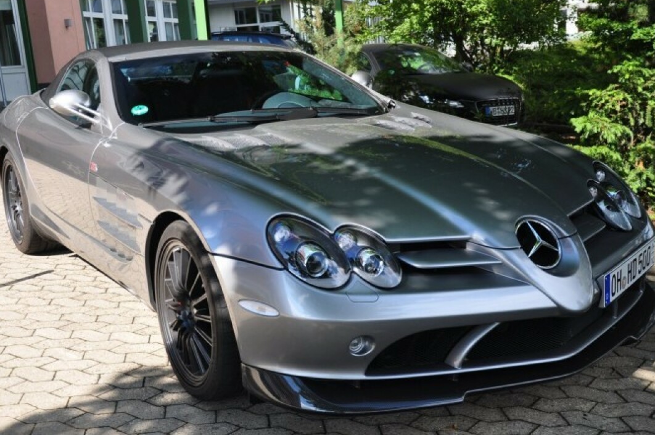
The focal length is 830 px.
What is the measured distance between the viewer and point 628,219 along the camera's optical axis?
3.88 metres

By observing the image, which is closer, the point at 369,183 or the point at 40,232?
the point at 369,183

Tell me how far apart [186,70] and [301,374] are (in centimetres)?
233

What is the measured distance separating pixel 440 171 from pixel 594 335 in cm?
96

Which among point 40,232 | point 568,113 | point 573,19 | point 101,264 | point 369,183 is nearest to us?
point 369,183

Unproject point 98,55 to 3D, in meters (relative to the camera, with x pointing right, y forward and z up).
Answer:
(-1.39, 5.08, 0.99)

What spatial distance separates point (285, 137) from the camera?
4.15 m

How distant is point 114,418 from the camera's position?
3633 millimetres

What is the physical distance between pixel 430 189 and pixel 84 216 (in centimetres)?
217

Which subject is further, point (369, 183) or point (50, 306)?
point (50, 306)

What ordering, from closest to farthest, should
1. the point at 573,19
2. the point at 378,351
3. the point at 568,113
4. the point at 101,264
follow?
the point at 378,351 → the point at 101,264 → the point at 568,113 → the point at 573,19

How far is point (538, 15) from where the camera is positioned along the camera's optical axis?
13.7 meters

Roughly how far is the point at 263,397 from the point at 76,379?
1.35 meters

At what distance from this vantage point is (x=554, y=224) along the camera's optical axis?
341cm

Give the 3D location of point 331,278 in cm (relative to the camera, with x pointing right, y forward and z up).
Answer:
(1, 303, -22)

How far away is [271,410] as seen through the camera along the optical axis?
369 centimetres

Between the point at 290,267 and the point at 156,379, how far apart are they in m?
1.35

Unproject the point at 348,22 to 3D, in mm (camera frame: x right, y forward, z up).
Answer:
(354, 13781, 3236)

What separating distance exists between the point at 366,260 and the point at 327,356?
0.38 meters

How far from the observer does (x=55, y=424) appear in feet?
11.8

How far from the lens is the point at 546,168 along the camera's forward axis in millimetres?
3963

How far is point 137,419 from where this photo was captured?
3.62 m

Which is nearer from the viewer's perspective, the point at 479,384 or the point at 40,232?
the point at 479,384
